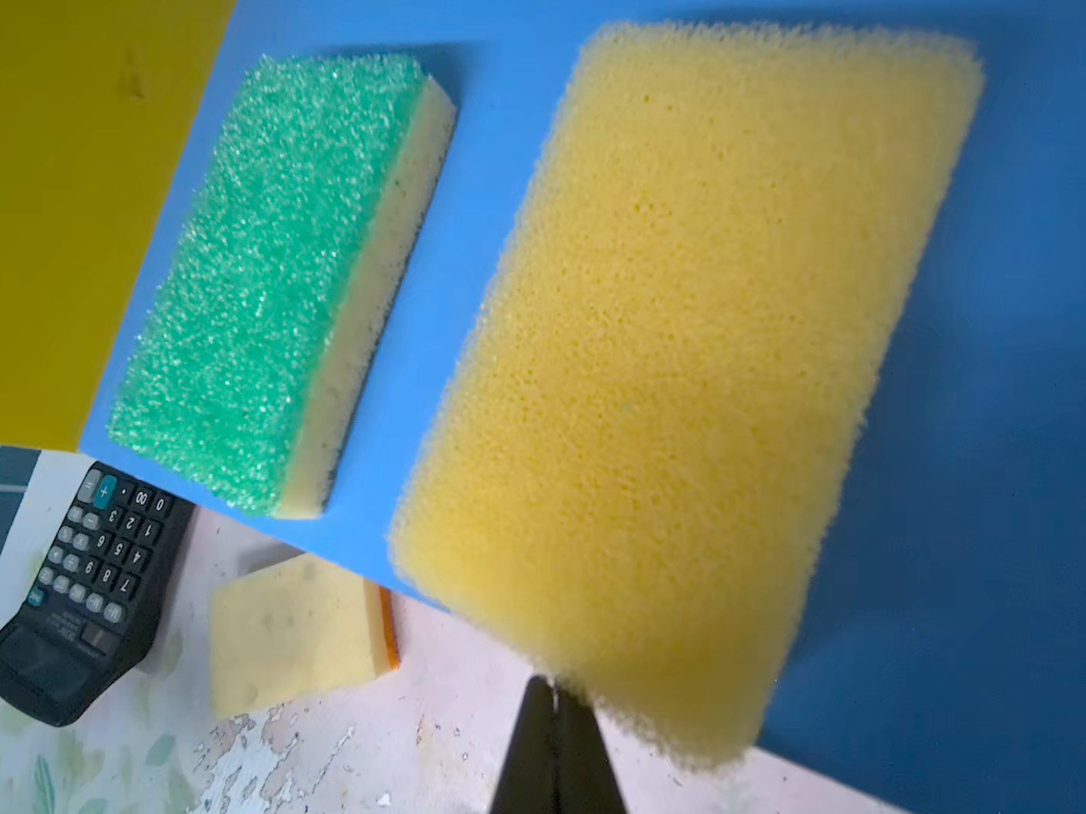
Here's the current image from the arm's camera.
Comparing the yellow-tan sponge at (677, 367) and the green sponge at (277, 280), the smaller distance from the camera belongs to the yellow-tan sponge.
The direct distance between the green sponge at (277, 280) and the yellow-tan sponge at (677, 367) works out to 110 mm.
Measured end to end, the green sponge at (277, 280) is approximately 116 mm.
